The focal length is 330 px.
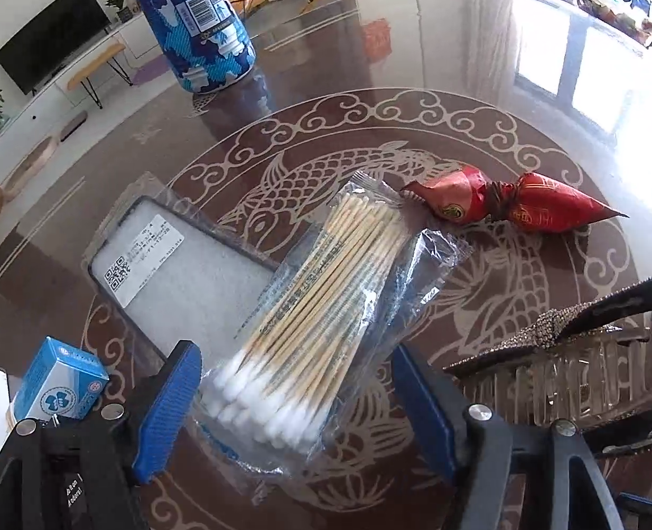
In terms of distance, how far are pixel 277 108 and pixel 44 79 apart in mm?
2654

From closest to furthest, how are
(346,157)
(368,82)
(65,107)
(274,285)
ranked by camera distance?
(274,285) < (346,157) < (368,82) < (65,107)

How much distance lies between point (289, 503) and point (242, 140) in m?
0.24

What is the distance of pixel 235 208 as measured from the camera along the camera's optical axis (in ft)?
0.66

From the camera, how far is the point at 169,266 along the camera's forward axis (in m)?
0.17

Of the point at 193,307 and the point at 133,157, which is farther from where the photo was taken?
the point at 133,157

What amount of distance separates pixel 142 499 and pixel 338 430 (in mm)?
116

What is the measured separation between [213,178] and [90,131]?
2.03m

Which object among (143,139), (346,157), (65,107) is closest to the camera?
(346,157)

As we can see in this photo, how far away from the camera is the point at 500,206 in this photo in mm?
146

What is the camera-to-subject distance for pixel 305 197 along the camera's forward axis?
193 millimetres

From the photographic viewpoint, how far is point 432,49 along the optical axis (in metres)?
0.26

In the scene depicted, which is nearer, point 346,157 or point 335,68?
point 346,157

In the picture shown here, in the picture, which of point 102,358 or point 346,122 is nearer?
point 102,358

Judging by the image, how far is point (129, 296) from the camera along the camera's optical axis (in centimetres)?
17.0

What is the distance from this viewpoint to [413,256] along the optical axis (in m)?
0.16

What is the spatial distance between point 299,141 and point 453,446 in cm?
20.8

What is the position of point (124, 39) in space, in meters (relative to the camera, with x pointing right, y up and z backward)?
(-1.388, 1.622, -1.584)

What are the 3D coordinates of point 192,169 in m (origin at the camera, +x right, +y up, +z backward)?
(-0.103, 0.075, -0.232)

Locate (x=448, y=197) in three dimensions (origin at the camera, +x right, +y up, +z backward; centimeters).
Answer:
(5.9, 3.2, -14.7)

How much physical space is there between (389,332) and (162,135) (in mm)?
276

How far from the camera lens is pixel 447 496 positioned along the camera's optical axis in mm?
105

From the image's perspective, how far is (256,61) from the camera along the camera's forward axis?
30.5 centimetres
